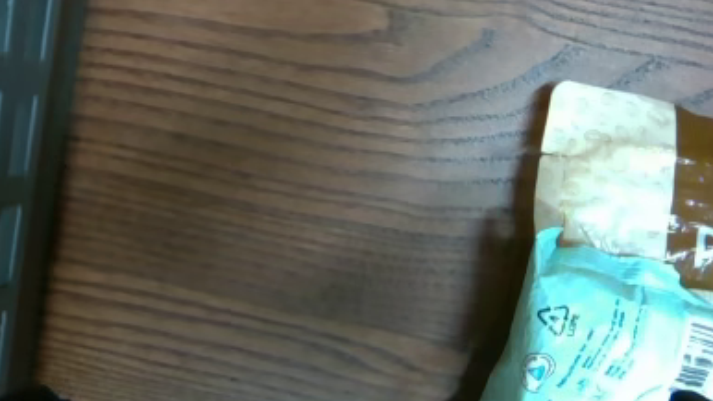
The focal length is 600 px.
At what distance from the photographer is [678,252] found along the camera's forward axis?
19.5cm

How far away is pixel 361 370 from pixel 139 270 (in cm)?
9.8

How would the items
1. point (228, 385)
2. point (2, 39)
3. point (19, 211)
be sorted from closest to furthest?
point (2, 39) → point (19, 211) → point (228, 385)

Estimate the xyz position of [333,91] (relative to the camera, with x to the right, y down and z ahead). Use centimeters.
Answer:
(-0.9, -4.2, 23.0)

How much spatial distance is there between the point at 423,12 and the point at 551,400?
0.14 m

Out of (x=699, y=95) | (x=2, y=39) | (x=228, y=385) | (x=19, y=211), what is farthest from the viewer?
(x=228, y=385)

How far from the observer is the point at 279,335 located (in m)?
0.24

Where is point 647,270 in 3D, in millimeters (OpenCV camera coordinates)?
(93, 22, 191)

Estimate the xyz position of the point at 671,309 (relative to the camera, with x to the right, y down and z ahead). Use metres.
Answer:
(0.096, 0.033, 0.183)

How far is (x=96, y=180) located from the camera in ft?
0.79

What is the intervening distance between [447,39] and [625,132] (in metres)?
0.07

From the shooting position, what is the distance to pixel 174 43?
9.14 inches

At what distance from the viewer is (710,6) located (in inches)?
8.61

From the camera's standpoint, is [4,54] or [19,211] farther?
[19,211]

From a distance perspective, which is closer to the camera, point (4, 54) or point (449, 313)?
point (4, 54)

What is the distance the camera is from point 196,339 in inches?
9.58

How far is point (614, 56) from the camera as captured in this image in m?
0.22

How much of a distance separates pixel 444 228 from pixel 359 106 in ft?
0.19

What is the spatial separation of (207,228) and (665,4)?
19.2cm

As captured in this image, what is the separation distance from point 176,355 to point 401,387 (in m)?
0.09

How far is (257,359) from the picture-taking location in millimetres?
243

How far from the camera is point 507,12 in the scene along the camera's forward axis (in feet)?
0.73

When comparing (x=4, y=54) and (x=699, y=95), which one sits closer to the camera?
(x=4, y=54)
